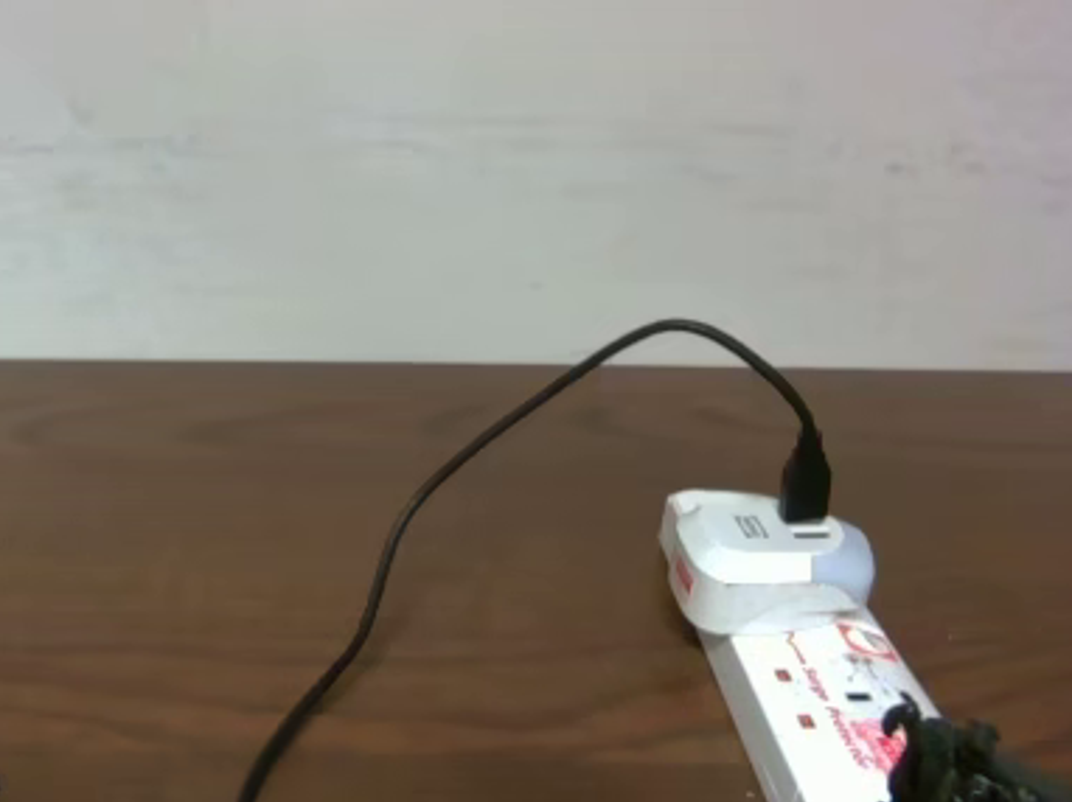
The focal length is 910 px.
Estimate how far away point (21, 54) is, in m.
0.522
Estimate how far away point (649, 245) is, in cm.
57.1
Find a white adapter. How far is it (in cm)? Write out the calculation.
Location: (770, 579)
Edge pixels: (740, 731), (902, 660)
Apparent size = sqrt((902 - 740)^2 + (731 - 660)^2) = 177 px
Actual size ≈ 6.3 cm
Distance from the camera = focal length * actual size / apparent size = 910 * 6.3 / 177 = 32.4 cm
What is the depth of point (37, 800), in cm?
30.2
